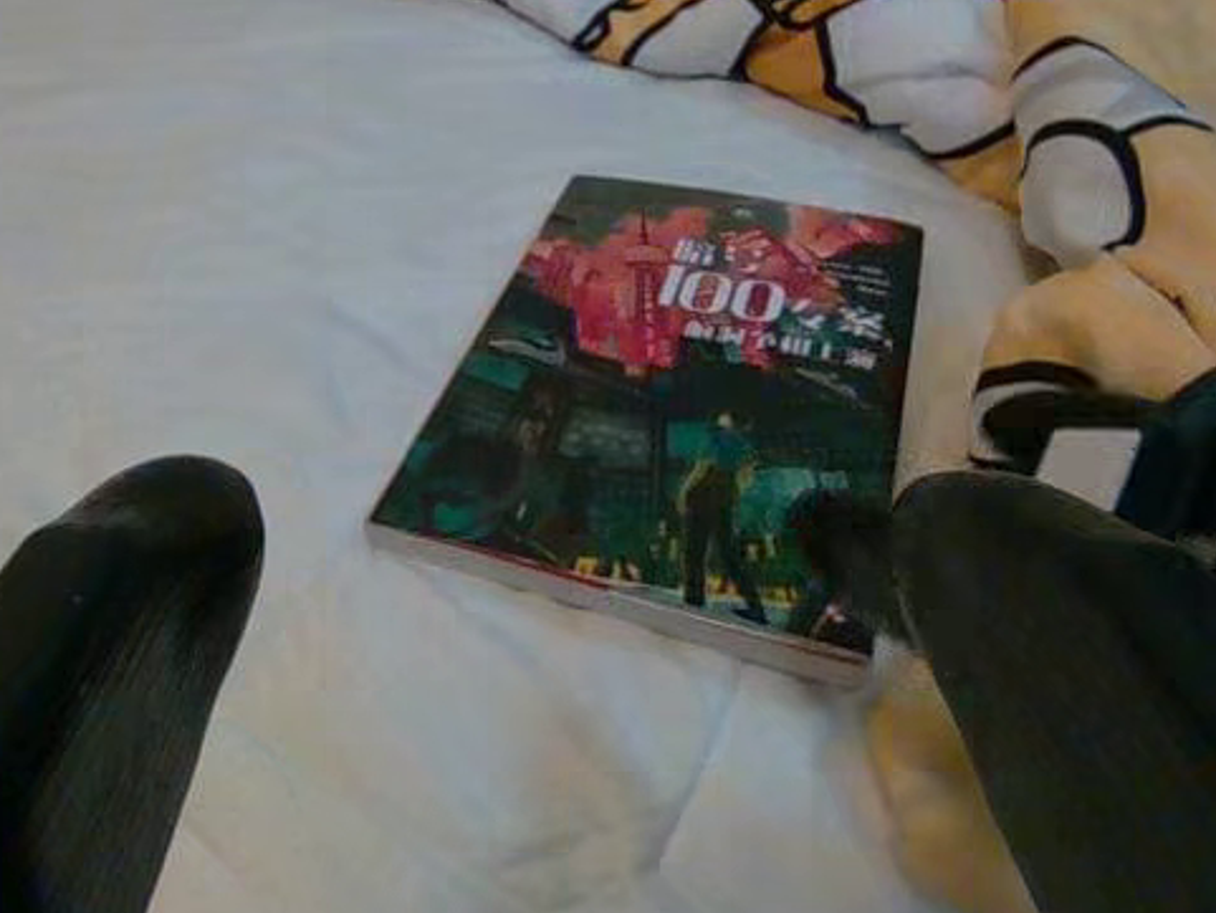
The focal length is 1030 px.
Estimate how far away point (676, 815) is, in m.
0.248
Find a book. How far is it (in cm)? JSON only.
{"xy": [666, 410], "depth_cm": 32.4}
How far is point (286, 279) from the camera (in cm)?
39.2
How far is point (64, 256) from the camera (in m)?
0.406
